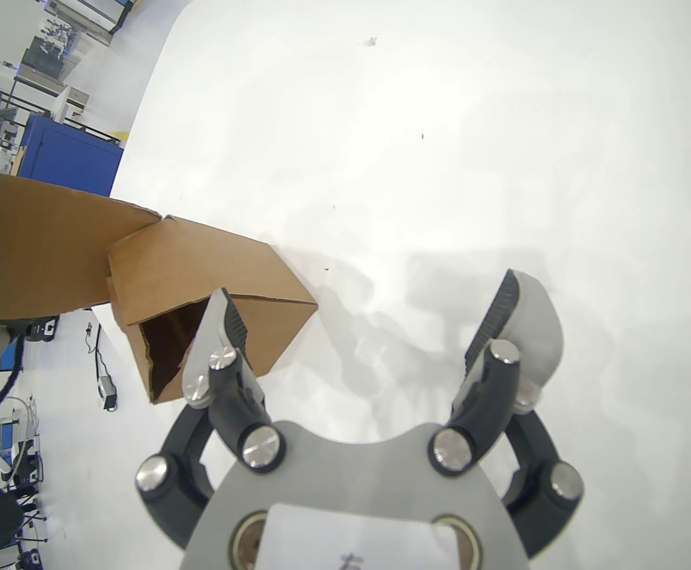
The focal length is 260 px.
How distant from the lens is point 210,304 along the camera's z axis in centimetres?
9.9

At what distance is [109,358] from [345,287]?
3.098 meters

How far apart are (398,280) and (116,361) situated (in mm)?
2967

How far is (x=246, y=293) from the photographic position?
0.138m

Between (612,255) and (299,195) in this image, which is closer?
(612,255)

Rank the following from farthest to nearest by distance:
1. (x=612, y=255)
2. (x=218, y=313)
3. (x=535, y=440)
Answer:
(x=612, y=255), (x=218, y=313), (x=535, y=440)

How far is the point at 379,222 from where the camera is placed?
0.177 metres

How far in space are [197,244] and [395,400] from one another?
0.152 meters

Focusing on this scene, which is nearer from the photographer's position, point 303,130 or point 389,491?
point 389,491

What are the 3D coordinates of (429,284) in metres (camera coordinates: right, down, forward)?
(0.044, 0.006, 0.155)

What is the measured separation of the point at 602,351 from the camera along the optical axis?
0.114m

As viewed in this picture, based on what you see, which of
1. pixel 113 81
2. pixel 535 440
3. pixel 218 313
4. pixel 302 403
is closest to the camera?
pixel 535 440

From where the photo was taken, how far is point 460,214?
6.00 inches

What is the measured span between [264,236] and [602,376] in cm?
23.7

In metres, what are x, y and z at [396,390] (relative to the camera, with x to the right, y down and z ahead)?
(0.024, 0.070, 0.155)

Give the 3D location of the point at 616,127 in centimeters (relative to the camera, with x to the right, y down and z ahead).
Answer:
(12.8, -7.3, 12.2)

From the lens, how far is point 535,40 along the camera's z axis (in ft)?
0.476

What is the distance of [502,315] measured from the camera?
0.083m

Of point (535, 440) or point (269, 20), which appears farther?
point (269, 20)

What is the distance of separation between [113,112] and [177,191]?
13.762 ft

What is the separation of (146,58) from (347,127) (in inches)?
166.61

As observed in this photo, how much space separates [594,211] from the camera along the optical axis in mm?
123

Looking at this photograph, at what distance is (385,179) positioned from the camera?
0.180 m
